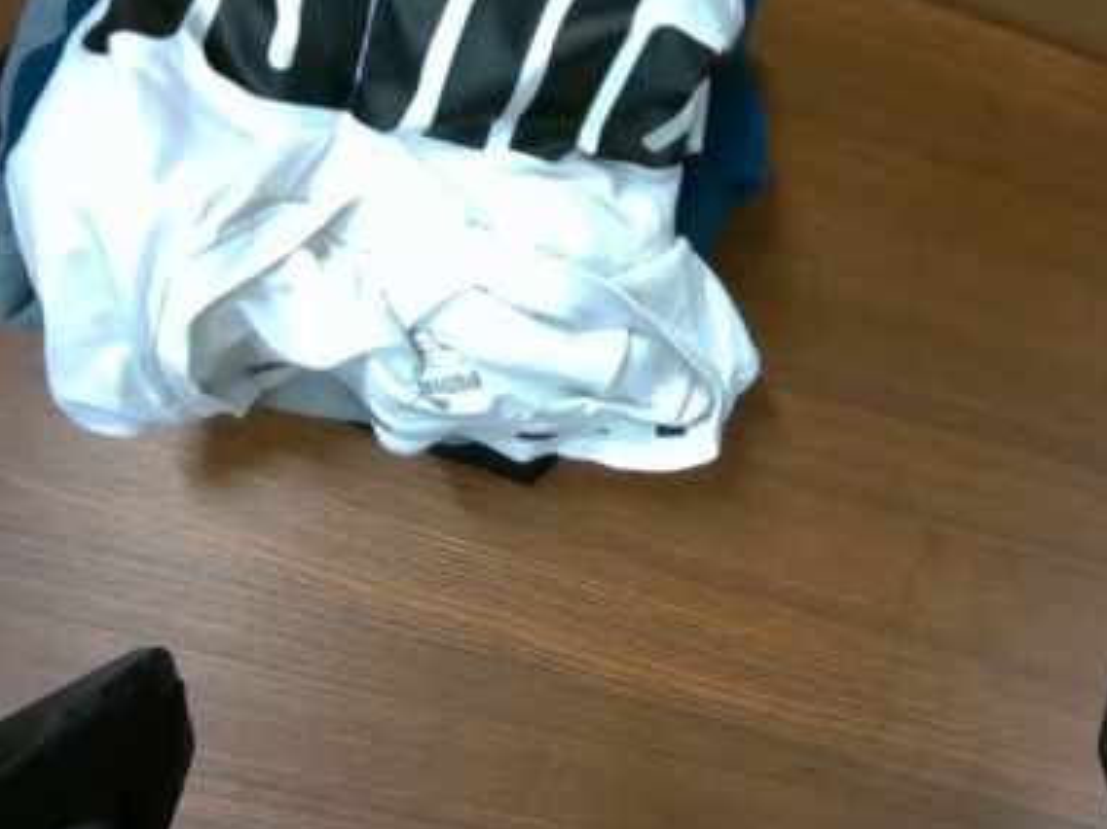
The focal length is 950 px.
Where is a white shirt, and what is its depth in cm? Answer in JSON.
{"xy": [389, 272], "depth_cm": 29.9}
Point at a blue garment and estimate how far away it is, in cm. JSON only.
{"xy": [719, 126], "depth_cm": 36.3}
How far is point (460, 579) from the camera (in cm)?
37.8
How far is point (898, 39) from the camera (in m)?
0.495
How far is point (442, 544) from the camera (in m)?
0.381
